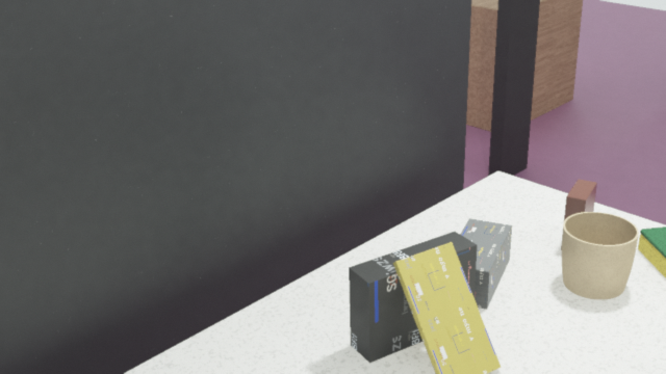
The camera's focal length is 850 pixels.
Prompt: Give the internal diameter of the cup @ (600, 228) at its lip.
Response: about 8.0 cm

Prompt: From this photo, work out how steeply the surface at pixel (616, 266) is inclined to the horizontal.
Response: about 87°

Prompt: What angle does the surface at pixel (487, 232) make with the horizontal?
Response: about 0°

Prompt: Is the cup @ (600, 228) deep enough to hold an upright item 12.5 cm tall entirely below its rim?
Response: no

